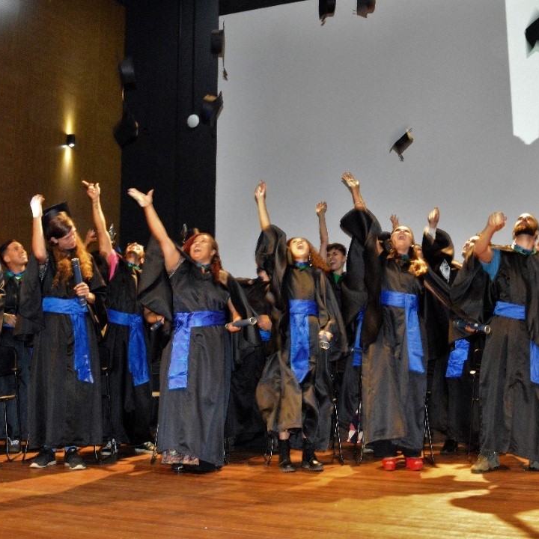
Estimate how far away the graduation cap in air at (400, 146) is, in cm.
774.6
